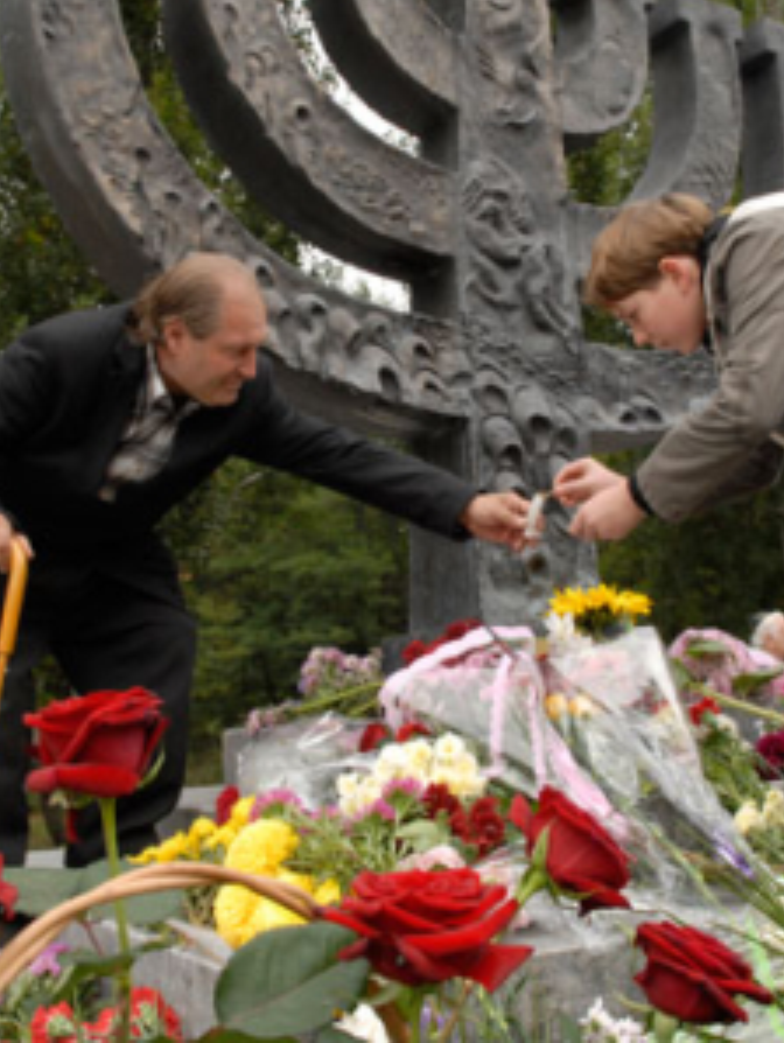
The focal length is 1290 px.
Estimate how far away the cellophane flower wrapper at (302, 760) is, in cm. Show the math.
Edge pixels: (239, 788), (368, 756)
True size ≈ 29.6 cm
Size in the image = √((368 − 239)² + (788 − 756)²) = 133 px
Depth = focal length × true size / size in the image = 1290 × 29.6 / 133 = 287.1 cm
